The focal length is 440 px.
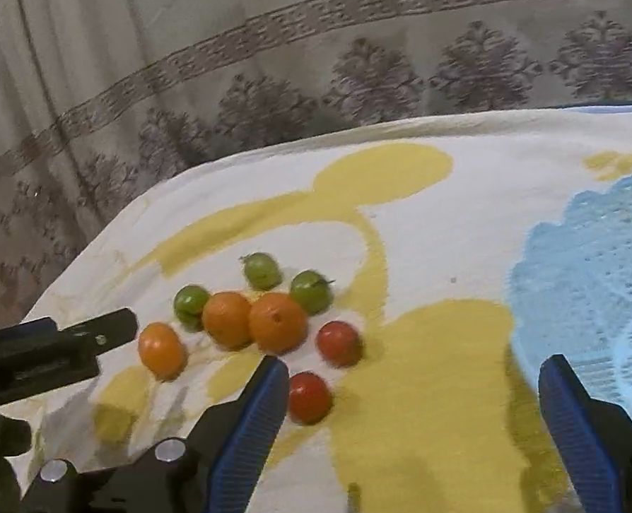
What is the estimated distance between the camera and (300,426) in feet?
0.773

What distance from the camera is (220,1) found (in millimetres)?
530

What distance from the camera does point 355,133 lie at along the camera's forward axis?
1.712 feet

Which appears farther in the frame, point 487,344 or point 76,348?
point 487,344

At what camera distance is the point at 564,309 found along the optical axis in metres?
0.189

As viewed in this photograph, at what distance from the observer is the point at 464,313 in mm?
256

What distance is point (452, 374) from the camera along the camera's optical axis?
0.224 metres

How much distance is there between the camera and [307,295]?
0.301 m

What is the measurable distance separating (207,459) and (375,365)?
0.602 ft

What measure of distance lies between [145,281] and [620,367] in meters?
0.406

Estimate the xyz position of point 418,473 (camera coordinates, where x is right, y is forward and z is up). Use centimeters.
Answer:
(4.5, 18.7, -10.5)

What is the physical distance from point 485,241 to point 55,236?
2.952ft

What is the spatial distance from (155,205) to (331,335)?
0.412 m

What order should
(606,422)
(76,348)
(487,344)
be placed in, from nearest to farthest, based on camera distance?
(606,422)
(76,348)
(487,344)

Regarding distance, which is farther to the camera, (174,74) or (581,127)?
(174,74)

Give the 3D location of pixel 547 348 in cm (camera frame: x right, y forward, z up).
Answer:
(9.8, 16.5, -4.0)

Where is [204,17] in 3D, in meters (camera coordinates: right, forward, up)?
(-0.179, 0.552, 0.340)

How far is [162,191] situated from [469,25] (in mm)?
471

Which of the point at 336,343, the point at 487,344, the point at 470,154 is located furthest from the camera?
the point at 470,154

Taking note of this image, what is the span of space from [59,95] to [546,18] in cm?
74.4

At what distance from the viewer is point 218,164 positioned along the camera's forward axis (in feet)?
1.968

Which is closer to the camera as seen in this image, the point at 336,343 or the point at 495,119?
the point at 336,343

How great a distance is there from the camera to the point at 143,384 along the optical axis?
1.011 feet
